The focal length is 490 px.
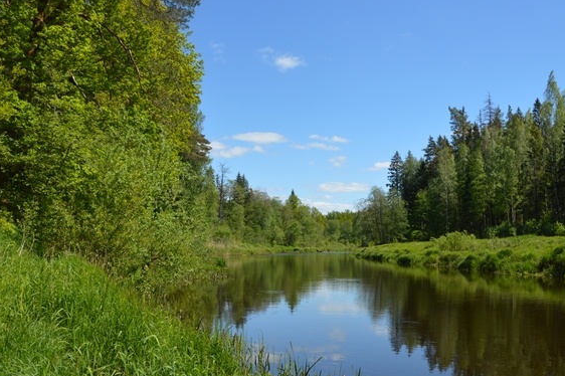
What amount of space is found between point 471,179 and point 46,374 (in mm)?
72413

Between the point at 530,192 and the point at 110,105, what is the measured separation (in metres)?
59.0

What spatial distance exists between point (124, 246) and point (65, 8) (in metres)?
11.9

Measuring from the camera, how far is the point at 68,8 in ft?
64.8

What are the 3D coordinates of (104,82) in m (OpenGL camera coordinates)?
(-7.25, 4.26, -20.47)

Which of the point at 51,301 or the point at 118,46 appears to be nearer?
the point at 51,301

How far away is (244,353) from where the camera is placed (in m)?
9.25

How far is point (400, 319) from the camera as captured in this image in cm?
1848

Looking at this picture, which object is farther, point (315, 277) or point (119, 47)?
point (315, 277)

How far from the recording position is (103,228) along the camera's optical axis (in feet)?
41.4

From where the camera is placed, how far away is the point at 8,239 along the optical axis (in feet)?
33.9

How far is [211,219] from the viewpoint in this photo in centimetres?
5092

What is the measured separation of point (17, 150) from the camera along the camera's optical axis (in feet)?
57.5

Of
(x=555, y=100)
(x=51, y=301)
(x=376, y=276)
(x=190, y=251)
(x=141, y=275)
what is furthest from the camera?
(x=555, y=100)

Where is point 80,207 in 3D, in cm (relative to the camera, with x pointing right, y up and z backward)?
(-522, -52, -1296)

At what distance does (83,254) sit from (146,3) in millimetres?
11000

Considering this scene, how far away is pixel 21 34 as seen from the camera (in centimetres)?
1825

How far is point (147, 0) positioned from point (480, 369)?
16775 millimetres

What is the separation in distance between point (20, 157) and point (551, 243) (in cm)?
3405

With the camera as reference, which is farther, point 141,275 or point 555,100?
point 555,100

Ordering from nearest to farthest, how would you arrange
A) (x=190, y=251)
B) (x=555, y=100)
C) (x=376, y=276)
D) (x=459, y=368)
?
(x=459, y=368), (x=190, y=251), (x=376, y=276), (x=555, y=100)

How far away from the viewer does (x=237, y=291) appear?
26.8 metres

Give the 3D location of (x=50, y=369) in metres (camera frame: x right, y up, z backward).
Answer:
(-2.08, -1.64, -4.45)
